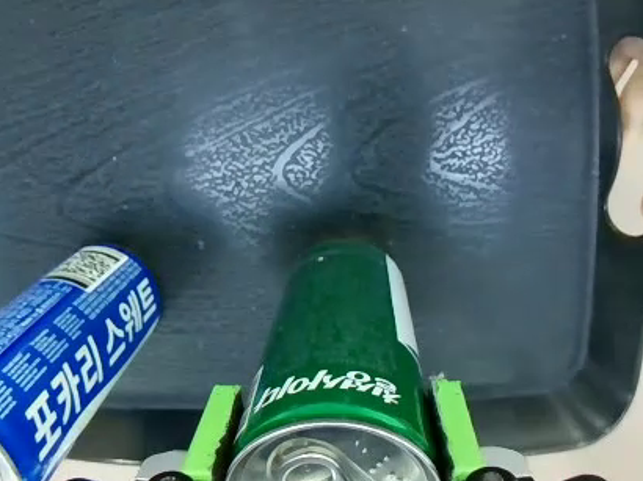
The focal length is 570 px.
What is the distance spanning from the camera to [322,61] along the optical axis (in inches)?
9.82

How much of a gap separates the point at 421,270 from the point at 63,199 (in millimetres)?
184

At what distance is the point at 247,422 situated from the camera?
0.133 meters

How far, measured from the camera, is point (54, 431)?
0.176 m

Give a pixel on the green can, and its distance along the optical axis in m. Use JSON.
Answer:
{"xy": [334, 362], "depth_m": 0.143}

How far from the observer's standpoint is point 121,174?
0.878ft

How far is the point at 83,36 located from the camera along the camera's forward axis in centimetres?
24.8

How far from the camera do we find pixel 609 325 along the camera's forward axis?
0.259 m

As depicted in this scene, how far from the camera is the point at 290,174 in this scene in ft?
0.869

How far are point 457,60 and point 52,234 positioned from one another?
0.720ft

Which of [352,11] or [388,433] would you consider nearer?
[388,433]

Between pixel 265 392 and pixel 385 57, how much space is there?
0.167 metres

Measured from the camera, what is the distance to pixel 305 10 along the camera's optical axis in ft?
0.795

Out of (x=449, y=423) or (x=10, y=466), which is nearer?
(x=449, y=423)

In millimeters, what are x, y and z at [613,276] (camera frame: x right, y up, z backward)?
(143, -18, -255)

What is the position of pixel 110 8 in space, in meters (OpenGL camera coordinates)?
(-0.101, 0.110, -0.244)

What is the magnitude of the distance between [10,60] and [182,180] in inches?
4.45

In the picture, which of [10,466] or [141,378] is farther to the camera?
[141,378]
